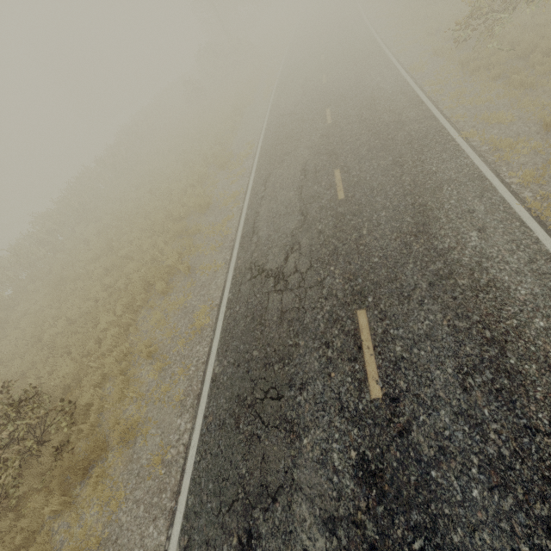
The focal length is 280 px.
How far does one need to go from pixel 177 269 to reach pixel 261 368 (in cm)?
580

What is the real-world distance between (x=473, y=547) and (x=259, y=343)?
4.41 meters

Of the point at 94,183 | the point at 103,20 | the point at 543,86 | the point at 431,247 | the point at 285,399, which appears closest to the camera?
the point at 285,399

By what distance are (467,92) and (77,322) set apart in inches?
651

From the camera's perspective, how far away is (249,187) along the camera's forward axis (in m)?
11.7

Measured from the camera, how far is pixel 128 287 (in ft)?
33.8

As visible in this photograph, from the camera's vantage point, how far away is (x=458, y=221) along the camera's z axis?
6320 millimetres

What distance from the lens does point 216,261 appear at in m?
9.47

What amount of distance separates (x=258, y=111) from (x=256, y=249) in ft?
46.7

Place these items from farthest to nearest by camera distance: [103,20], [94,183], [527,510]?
[103,20] > [94,183] > [527,510]

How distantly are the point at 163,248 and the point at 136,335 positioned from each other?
4079mm

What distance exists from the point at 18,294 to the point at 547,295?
19893mm

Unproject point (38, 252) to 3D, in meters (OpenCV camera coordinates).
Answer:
(-13.07, -1.26, 15.18)

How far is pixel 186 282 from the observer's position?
30.7 ft

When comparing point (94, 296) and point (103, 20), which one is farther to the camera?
point (103, 20)

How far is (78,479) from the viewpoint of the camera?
592 cm

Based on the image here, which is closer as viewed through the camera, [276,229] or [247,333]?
[247,333]

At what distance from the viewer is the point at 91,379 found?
309 inches

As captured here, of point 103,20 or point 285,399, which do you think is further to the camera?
point 103,20

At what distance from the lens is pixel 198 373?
6.73 m

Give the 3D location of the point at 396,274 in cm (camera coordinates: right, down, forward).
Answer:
(264, -3, 602)

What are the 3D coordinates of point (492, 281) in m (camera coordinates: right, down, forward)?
(4.07, 0.11, 5.18)

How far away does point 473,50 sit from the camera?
34.2ft
